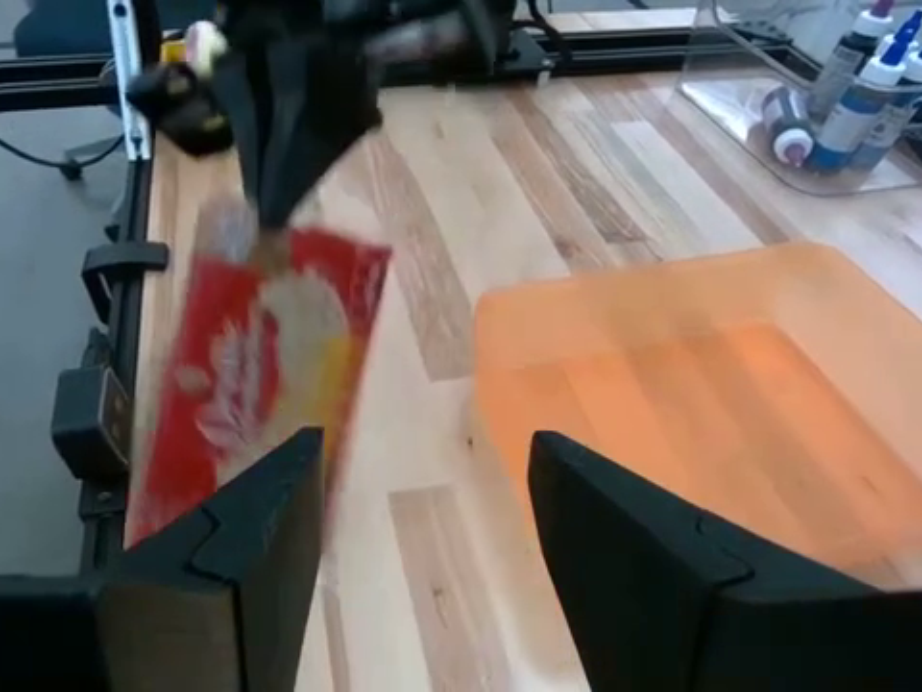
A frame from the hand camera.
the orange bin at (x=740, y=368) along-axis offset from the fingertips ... 29.5 cm.
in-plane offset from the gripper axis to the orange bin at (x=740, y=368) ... Right: 24.1 cm, down: 10.3 cm.
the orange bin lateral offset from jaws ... Right: 24.1 cm.
